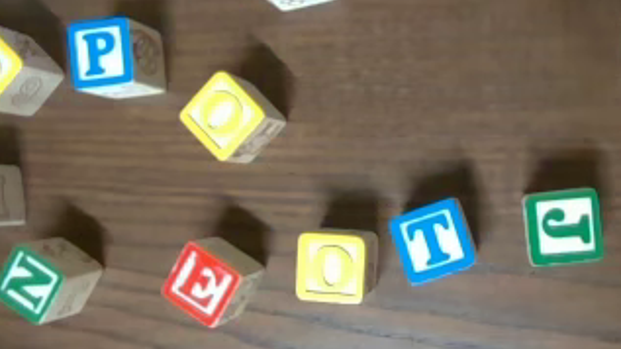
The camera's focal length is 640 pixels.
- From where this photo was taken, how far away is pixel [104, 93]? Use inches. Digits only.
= 12.7
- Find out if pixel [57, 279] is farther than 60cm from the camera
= No
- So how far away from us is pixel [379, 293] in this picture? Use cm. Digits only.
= 30.3
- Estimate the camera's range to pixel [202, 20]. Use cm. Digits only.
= 33.3
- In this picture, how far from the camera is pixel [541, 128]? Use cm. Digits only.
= 28.3
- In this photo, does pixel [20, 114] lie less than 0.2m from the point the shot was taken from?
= No
